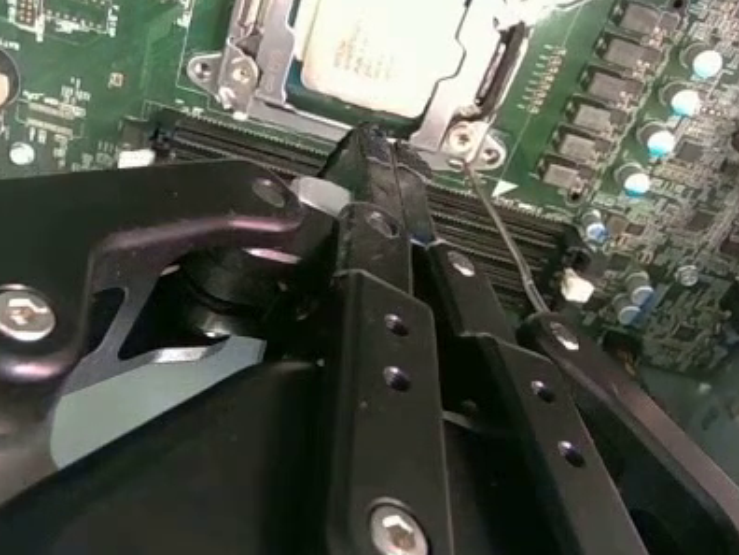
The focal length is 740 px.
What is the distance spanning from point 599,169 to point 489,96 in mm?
46

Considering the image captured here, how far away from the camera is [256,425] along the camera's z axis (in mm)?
78

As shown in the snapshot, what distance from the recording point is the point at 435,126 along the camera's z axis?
221 millimetres

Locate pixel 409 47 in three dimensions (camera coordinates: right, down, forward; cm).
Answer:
(1.1, -6.5, 20.7)

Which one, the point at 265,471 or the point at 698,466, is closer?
the point at 265,471

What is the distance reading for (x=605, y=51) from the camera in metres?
0.211

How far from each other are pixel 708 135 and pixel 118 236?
0.666 feet

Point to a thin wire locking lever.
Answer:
(508,243)

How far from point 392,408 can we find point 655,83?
18.0cm

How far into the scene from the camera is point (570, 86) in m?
0.222

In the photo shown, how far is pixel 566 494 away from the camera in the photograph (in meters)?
0.079

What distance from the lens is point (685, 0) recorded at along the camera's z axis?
0.208 meters

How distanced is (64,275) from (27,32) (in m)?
0.171

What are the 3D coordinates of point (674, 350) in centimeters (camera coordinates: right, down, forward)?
(11.2, 2.6, 28.2)

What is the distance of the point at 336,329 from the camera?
0.090 metres

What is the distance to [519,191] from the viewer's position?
0.797 feet

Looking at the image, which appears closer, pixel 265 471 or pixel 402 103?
pixel 265 471

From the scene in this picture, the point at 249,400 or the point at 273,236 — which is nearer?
the point at 249,400
